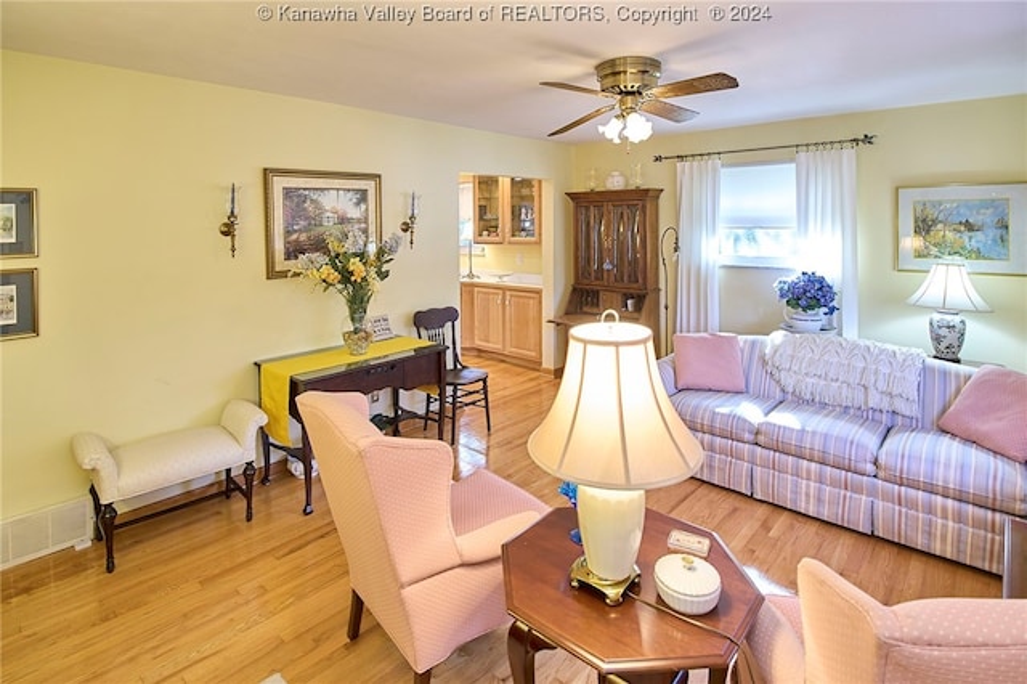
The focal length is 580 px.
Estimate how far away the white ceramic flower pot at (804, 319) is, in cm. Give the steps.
Edge pixels: (784, 319), (824, 321)
True span ≈ 30.6 cm
Apparent span = √((824 - 784)² + (321 - 319)²) = 40 px
Depth = focal length · true span / apparent span = 580 · 30.6 / 40 = 443.7 cm
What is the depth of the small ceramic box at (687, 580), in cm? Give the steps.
Edge pixels: (655, 584), (721, 584)
True span ≈ 17.0 cm
Apparent span = 721 - 655 = 66 px
Depth = focal length · true span / apparent span = 580 · 17.0 / 66 = 149.4 cm
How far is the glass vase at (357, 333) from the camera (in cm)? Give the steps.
Edge pixels: (357, 305), (357, 356)
True span ≈ 34.4 cm
Apparent span = 356 - 305 = 51 px
Depth = focal length · true span / apparent span = 580 · 34.4 / 51 = 391.2 cm
